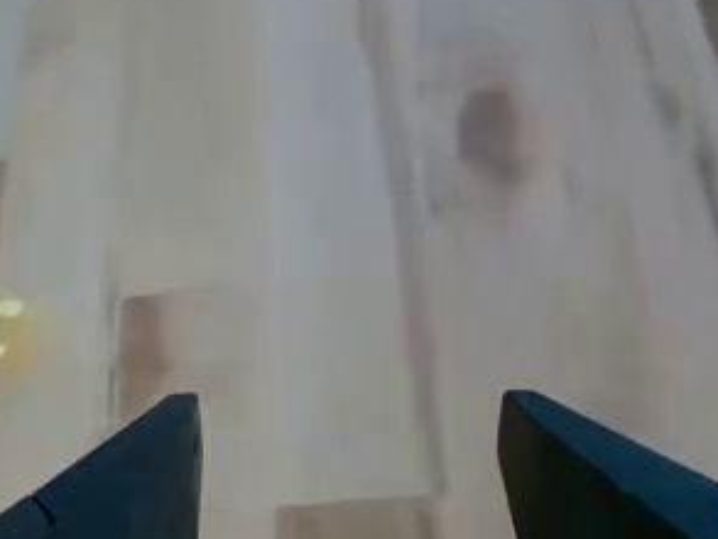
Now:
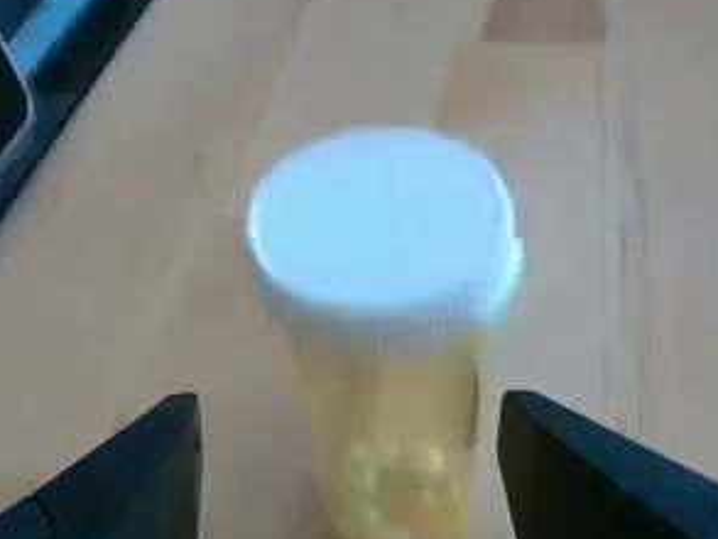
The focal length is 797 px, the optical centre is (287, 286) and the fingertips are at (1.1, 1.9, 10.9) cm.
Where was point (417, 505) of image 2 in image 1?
[8, 329]
